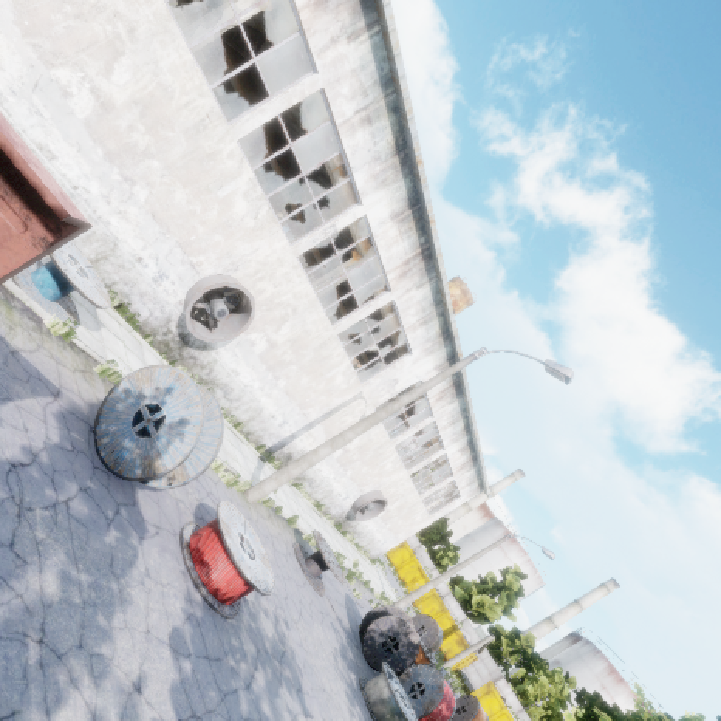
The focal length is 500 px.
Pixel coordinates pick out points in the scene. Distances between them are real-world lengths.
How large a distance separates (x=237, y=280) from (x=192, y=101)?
5.15 meters

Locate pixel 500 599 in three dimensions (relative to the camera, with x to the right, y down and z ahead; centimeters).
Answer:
(1481, 2574, 5348)

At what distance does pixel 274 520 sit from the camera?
55.5 feet

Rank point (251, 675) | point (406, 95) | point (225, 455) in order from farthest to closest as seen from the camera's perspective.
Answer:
point (225, 455) → point (406, 95) → point (251, 675)

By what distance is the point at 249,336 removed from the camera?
17022 mm

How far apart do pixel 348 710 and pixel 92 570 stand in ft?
31.4

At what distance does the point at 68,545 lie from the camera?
6.17m

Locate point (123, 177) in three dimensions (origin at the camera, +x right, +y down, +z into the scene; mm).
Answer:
(-5854, -4475, 11890)

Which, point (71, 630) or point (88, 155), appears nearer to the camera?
point (71, 630)

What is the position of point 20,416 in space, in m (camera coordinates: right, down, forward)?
(-4.94, 0.83, 6.80)

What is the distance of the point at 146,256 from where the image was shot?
13.4m

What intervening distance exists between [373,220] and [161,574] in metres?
12.3

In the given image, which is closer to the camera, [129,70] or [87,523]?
[87,523]

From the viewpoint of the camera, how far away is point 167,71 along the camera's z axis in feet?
36.2

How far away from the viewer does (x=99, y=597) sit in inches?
242

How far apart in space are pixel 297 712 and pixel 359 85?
14900mm

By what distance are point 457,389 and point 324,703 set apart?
55.5 feet

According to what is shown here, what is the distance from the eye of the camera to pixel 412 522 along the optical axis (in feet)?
114

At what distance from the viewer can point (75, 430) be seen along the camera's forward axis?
798cm

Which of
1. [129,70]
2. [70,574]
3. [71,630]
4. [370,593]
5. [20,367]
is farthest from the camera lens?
[370,593]

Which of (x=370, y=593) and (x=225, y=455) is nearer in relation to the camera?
(x=225, y=455)

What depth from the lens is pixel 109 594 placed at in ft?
20.8

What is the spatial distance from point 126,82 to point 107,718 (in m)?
11.8
